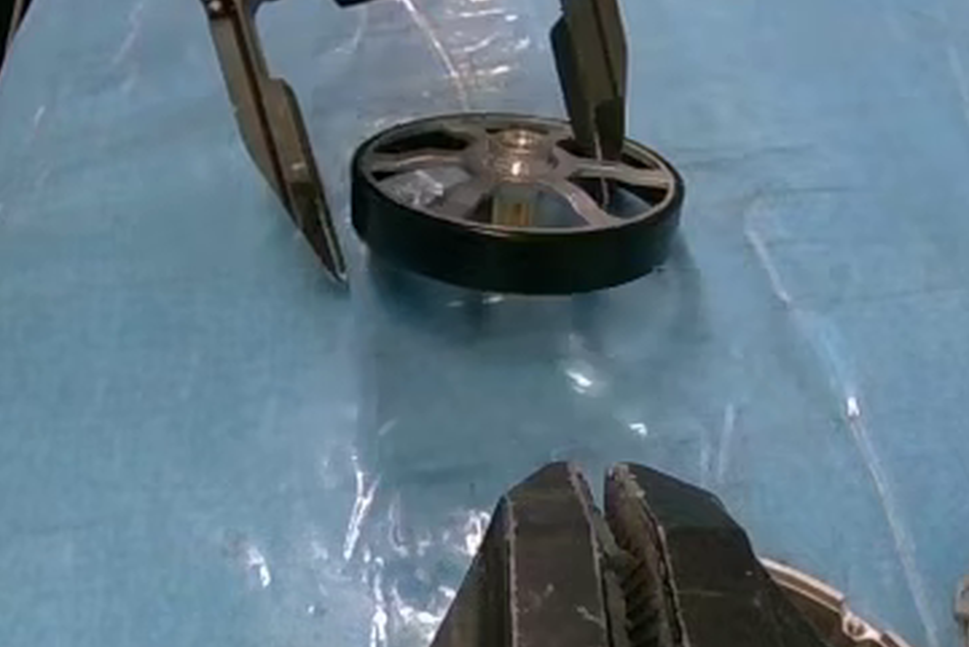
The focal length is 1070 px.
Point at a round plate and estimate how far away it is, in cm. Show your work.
Position in the image: (481, 202)
Endpoints: (353, 190), (676, 219)
Apparent size = √((676 - 353)² + (219 - 190)²) = 324 px
Actual size ≈ 7.7 cm
Distance = focal length × actual size / apparent size = 1070 × 7.7 / 324 = 25.4 cm
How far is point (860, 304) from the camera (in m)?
0.261
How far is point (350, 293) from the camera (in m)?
0.279
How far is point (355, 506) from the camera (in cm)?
23.3
